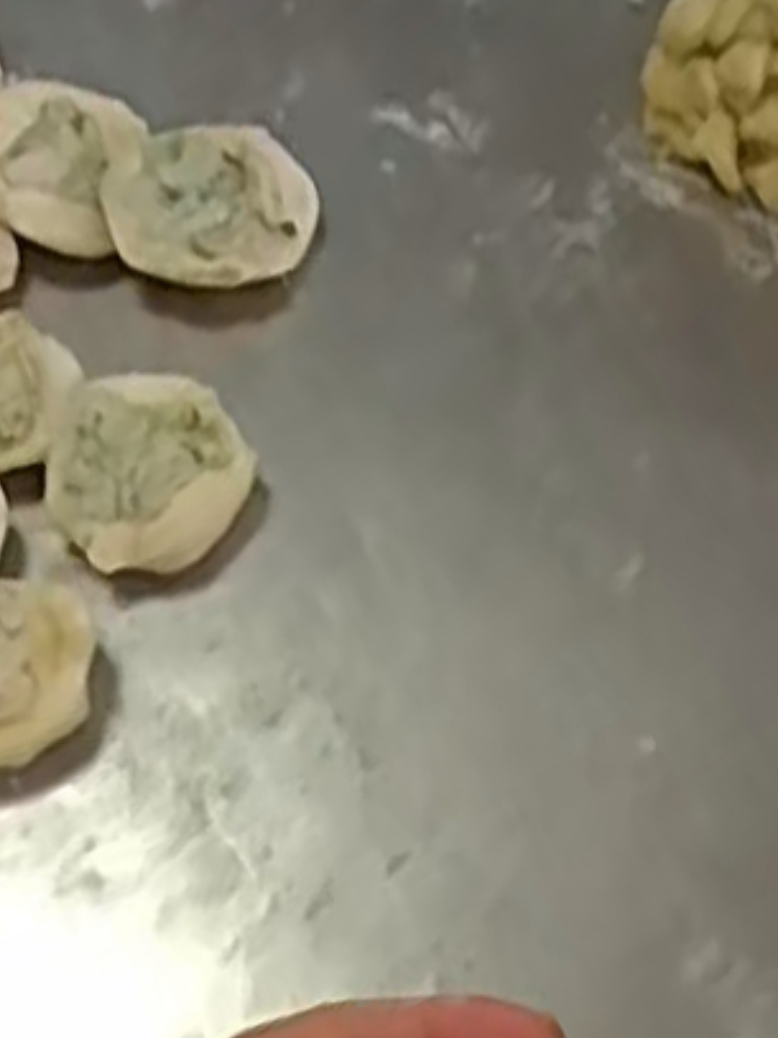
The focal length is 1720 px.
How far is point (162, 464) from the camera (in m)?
0.455
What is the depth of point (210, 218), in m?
0.487
